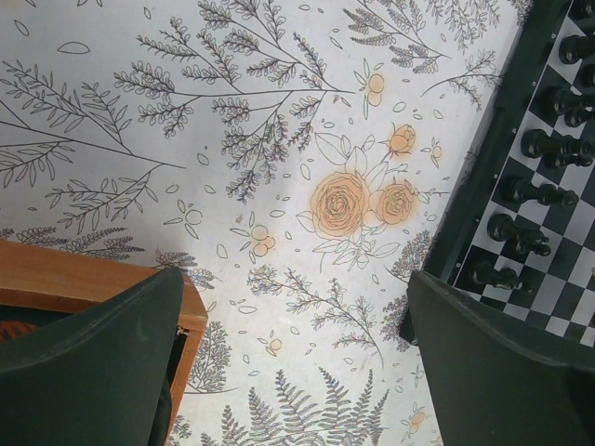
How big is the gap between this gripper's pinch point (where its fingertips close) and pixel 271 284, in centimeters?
8.3

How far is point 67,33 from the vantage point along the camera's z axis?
16.2 cm

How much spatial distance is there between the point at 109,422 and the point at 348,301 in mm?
180

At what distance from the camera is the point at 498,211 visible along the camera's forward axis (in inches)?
10.65

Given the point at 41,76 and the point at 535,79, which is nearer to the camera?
the point at 41,76

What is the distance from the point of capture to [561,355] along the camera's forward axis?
7.1cm

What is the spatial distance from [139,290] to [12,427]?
0.180 feet

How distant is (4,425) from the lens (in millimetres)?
60

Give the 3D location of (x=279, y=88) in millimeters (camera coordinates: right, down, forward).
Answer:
(-9, -68, 204)

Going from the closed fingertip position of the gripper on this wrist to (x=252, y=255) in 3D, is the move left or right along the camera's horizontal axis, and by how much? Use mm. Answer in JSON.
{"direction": "left", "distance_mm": 24}

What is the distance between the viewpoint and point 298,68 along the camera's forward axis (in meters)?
0.20

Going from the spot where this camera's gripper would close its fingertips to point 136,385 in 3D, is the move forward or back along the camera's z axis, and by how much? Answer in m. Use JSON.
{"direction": "back", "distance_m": 0.042}

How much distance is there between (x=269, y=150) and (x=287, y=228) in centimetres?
4.5

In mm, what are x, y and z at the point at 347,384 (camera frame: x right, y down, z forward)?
(34, 111, 273)

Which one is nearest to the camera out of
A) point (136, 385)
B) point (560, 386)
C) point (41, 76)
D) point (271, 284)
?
point (560, 386)

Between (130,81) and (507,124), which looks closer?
(130,81)

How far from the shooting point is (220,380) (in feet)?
0.76

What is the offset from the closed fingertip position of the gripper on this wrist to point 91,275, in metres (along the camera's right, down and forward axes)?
(-0.085, 0.001, 0.016)

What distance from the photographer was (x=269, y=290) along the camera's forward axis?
0.23m

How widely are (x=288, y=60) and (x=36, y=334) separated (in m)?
0.17

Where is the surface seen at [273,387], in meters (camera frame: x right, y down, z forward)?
(-0.015, 0.103, 0.247)

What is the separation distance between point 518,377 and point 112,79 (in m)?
0.18

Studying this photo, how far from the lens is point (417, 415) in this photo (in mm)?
313

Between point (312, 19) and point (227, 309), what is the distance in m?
0.16

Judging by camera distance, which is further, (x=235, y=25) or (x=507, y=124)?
(x=507, y=124)

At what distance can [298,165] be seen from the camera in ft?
0.72

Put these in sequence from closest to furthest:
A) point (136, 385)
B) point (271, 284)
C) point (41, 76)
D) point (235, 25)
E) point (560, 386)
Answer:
1. point (560, 386)
2. point (136, 385)
3. point (41, 76)
4. point (235, 25)
5. point (271, 284)
